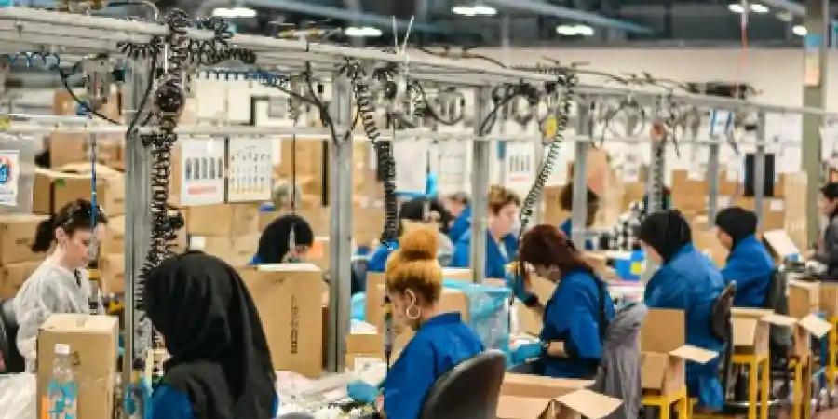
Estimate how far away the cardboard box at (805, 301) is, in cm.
700.4
